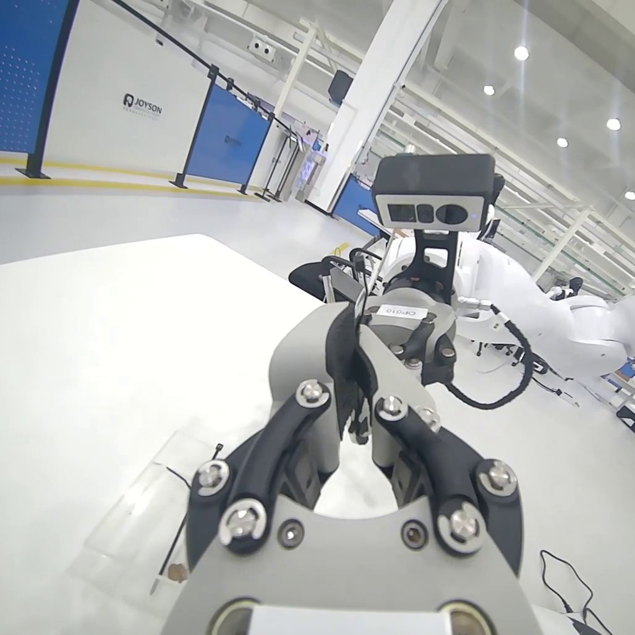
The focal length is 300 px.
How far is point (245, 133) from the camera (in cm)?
343.5
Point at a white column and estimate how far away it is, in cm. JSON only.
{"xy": [405, 28], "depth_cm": 395.0}
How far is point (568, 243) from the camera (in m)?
4.815
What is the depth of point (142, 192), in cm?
238.0
